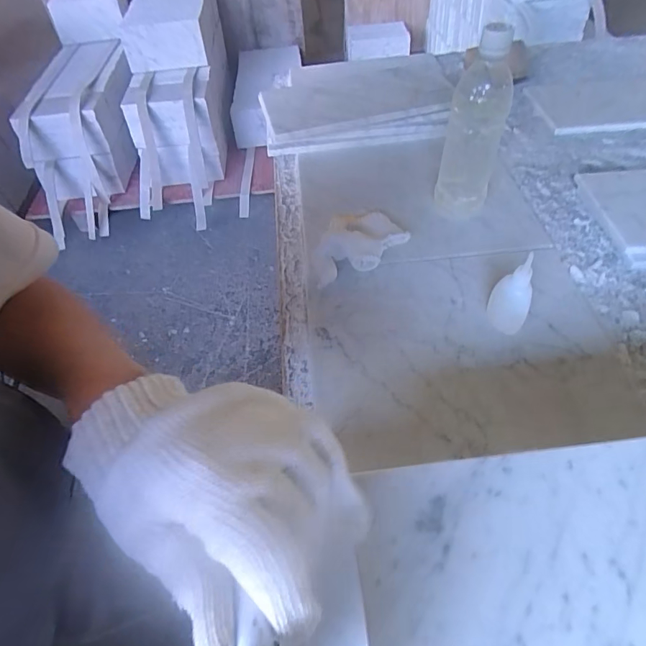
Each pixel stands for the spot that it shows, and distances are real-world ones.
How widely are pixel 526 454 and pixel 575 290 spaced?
30.6 cm

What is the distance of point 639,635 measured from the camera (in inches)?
7.87

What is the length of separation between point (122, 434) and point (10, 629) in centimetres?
8.6

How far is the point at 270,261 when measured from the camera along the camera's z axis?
1.664 m

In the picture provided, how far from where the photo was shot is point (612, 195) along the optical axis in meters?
0.558

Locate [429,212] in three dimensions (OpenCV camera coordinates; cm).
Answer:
(14.5, -15.0, 56.0)

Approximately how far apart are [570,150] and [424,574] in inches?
26.75

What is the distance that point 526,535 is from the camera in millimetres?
229

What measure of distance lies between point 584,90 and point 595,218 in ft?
1.269

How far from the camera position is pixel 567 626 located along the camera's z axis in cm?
20.4

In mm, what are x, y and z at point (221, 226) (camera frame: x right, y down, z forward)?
(-438, -413, 1781)

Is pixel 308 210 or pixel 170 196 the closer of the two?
pixel 308 210

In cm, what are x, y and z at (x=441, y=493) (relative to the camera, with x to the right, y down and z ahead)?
(7.0, 10.0, 24.4)

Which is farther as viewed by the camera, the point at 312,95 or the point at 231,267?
the point at 231,267

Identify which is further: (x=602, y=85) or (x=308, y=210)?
(x=602, y=85)

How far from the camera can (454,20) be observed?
6.502ft

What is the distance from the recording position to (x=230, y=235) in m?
1.774

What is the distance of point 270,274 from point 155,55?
3.426 feet

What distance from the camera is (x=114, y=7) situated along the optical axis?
187.2cm

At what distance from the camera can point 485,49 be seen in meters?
0.431

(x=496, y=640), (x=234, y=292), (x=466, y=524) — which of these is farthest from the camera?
(x=234, y=292)

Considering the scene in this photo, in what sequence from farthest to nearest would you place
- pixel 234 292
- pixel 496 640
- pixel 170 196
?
1. pixel 170 196
2. pixel 234 292
3. pixel 496 640

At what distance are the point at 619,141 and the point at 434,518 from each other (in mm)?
717
